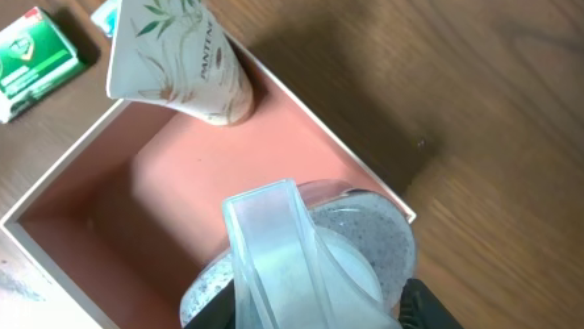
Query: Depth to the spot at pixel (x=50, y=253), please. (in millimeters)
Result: About 298 mm from the camera.
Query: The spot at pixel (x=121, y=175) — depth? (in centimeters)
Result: The depth is 37.3 cm.
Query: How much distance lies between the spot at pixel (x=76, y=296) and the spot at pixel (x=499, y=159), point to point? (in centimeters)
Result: They're about 33.9 cm apart.
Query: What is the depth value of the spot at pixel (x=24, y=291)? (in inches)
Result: Roughly 14.7 in.
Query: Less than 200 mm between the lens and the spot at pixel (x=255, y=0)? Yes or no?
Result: No
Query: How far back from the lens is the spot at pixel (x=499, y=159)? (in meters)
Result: Close to 0.360 m.
